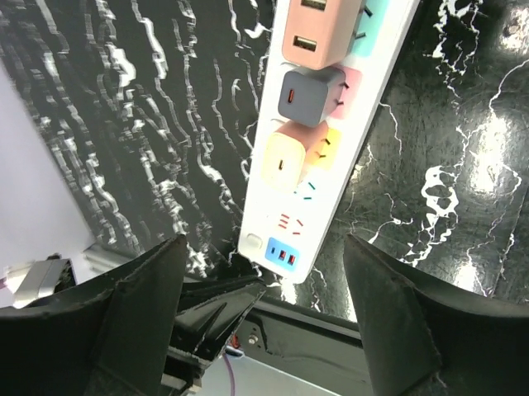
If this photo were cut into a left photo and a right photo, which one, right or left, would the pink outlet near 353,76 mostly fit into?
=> right
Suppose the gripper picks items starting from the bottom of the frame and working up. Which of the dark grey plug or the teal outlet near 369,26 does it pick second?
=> the teal outlet
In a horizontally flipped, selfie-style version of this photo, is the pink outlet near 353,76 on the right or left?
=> left
